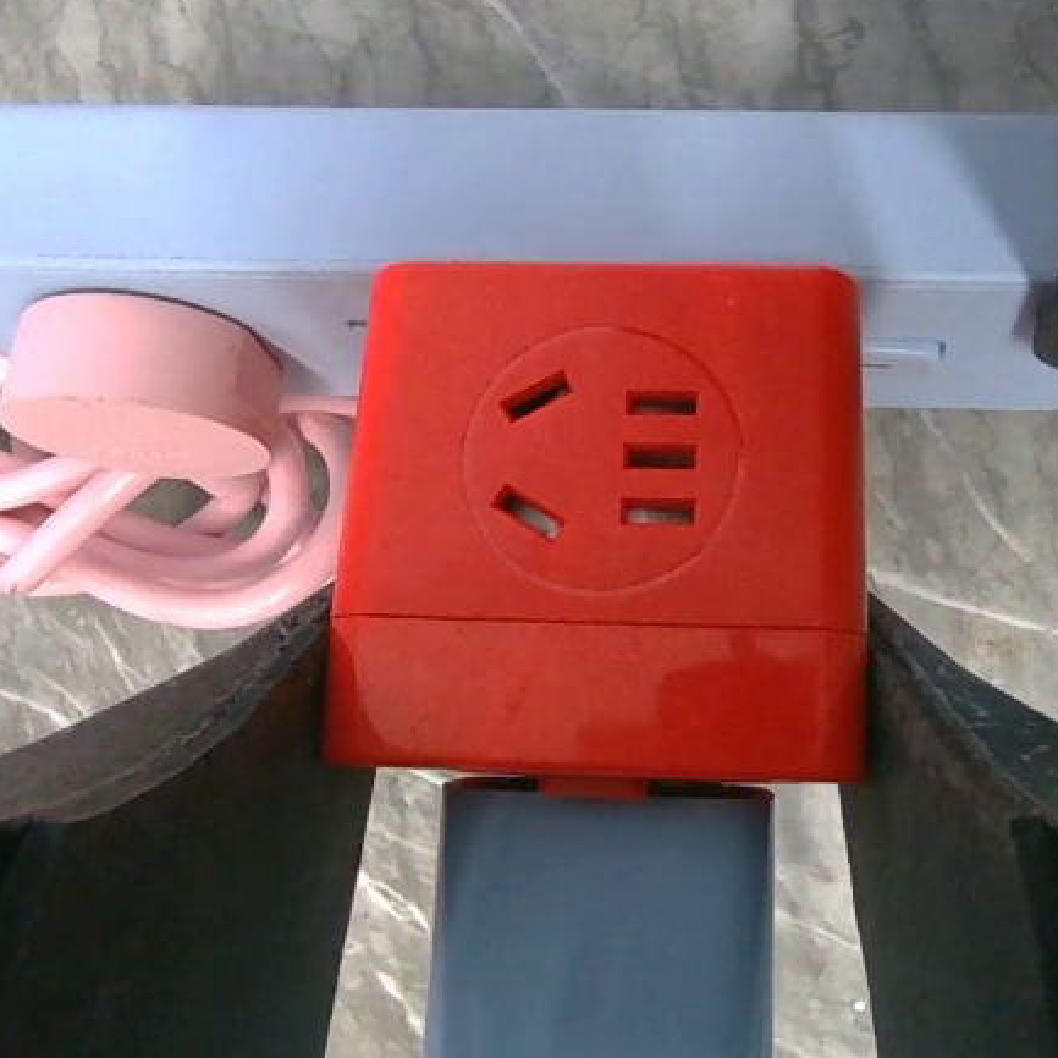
- width of the red plug in scene: 57 mm.
- the white power strip depth (from camera): 138 mm.
- the red plug distance to camera: 113 mm.
